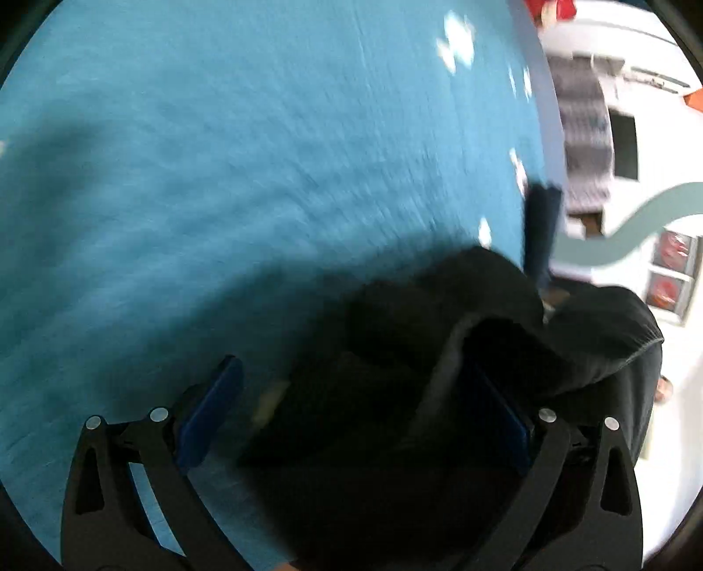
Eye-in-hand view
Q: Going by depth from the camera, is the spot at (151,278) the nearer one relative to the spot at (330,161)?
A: yes
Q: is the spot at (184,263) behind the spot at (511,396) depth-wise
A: yes
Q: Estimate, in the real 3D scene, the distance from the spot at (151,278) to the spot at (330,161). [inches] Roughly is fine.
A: 5 inches
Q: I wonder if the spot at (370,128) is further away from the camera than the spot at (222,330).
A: yes
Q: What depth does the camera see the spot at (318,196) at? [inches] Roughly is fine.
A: 6 inches
